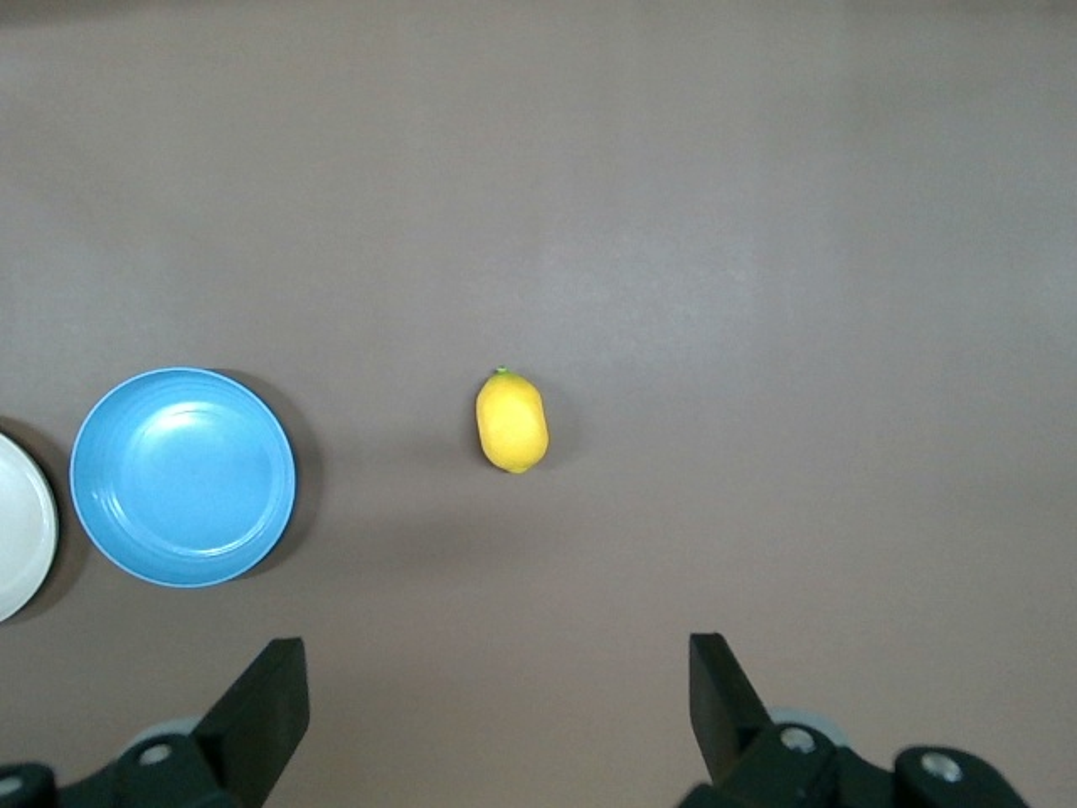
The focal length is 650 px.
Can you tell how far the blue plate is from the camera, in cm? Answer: 58.9 cm
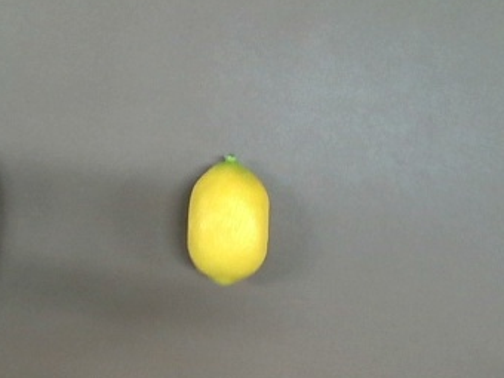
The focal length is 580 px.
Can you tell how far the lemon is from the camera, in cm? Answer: 38.7 cm
